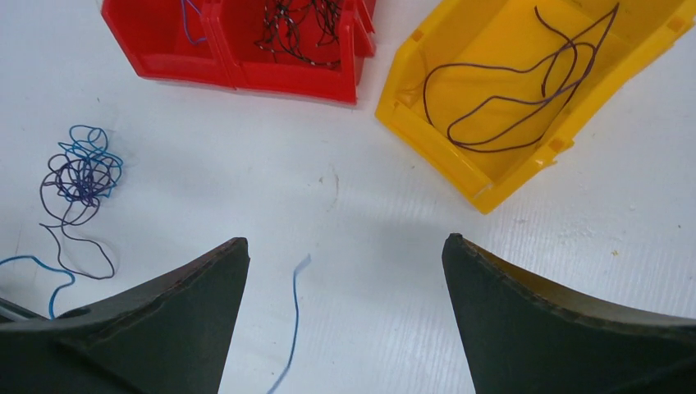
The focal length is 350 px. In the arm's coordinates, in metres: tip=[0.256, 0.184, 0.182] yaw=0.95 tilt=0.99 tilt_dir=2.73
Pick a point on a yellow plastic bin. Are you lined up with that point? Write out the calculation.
Yellow plastic bin: at (510, 67)
Spot straight below the gripper: (403, 230)
Offset right in the picture ≈ 0.091 m
Offset up in the picture ≈ 0.133 m
Picture right, in the arm's axes = (cos(yaw), sin(yaw)) = (cos(0.95), sin(0.95)) = (0.582, 0.813)
Picture up, in the arm's axes = (-sin(yaw), cos(yaw)) = (-0.813, 0.582)
Move = offset right × picture right + offset up × picture up = 0.091 × (0.582, 0.813) + 0.133 × (-0.813, 0.582) = (-0.055, 0.151) m
New position = tip + move = (0.256, 0.184) + (-0.055, 0.151) = (0.201, 0.335) m
Length of the move = √((-0.055)² + 0.151²) = 0.161 m
Lined up (within 0.02 m)? 0.161 ≥ 0.02, so no
